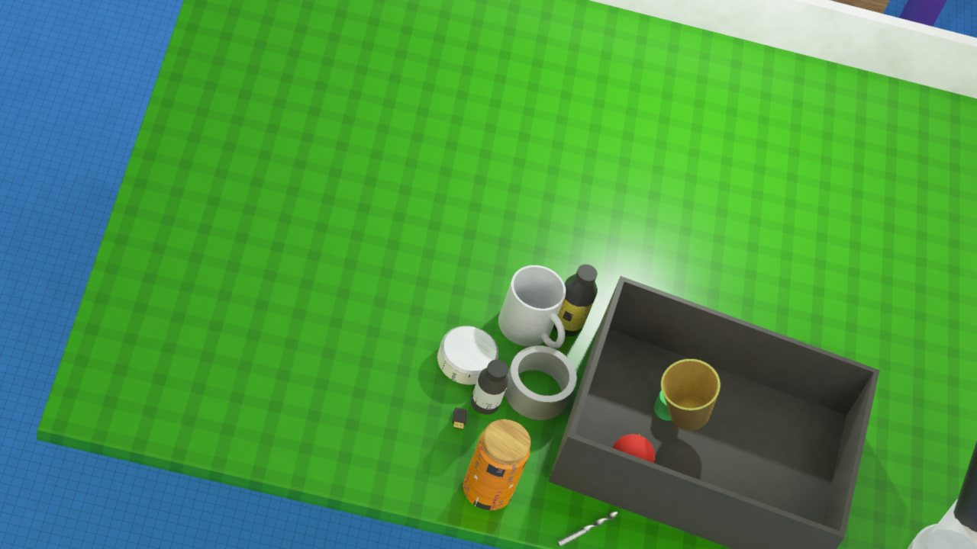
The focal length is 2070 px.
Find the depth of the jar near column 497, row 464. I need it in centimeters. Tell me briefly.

Close to 277 cm.

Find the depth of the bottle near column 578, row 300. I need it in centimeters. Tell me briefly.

Close to 300 cm.

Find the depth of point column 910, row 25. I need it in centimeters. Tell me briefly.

Close to 345 cm.

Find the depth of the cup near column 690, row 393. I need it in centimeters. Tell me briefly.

Close to 298 cm.

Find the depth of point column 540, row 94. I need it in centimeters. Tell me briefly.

Close to 335 cm.

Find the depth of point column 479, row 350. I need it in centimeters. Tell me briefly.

Close to 298 cm.

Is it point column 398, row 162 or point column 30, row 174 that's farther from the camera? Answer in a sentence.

The farther one is point column 30, row 174.

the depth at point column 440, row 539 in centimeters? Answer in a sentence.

The depth is 368 cm.

